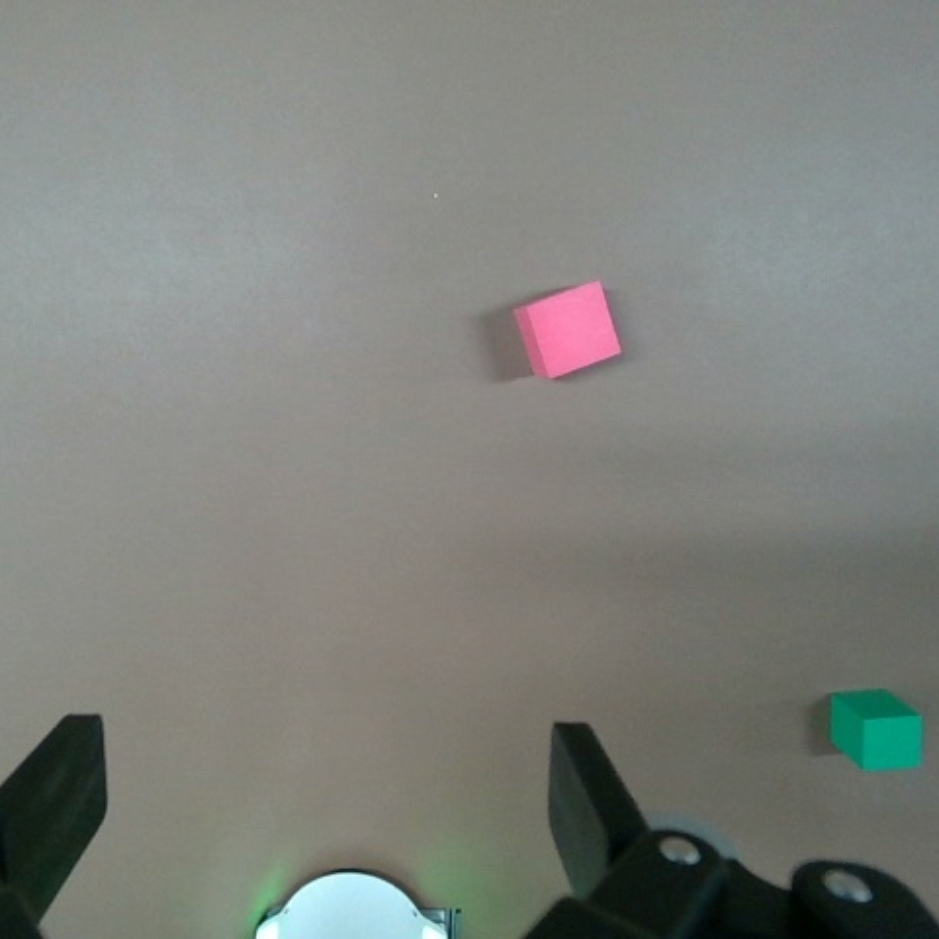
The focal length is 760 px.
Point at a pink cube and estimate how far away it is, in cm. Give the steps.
Position in the image: (568, 327)
Endpoints: (526, 345), (612, 316)
Size in the image = √((612 − 526)² + (345 − 316)²) = 91 px
Real size ≈ 6.8 cm
Depth = focal length × real size ÷ size in the image = 760 × 6.8 ÷ 91 = 56.8 cm
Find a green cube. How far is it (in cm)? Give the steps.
Position in the image: (875, 728)
Endpoints: (877, 689), (877, 769)
Size in the image = 769 − 689 = 80 px
Real size ≈ 7.0 cm
Depth = focal length × real size ÷ size in the image = 760 × 7.0 ÷ 80 = 66.5 cm
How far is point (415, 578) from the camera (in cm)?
68.3
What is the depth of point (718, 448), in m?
0.656
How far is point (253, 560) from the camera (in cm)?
68.3
